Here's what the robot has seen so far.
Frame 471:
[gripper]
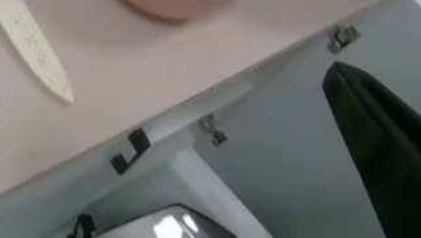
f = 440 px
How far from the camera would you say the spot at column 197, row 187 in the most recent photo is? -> ~1198 millimeters
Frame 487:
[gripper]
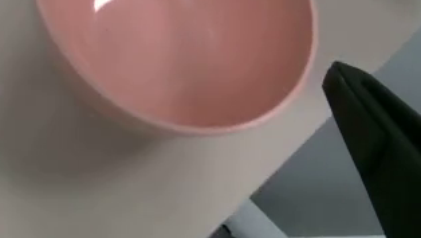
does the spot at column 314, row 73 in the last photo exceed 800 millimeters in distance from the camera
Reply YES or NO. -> NO
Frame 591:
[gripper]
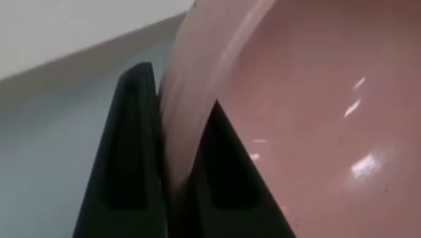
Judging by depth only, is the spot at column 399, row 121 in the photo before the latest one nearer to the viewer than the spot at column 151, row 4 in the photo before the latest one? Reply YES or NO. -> YES
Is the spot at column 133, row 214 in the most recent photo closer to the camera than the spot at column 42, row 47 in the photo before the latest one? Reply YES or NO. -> YES
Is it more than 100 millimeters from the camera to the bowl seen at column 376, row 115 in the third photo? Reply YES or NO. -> YES
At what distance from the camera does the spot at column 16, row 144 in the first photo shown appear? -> ~299 millimeters
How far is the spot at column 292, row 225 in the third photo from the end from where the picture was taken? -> ~1057 millimeters
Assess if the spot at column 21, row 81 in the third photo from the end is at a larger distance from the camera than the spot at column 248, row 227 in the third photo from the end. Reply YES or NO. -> NO
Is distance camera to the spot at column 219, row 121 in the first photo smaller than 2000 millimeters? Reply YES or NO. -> YES
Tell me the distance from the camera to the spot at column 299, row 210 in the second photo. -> ~963 millimeters
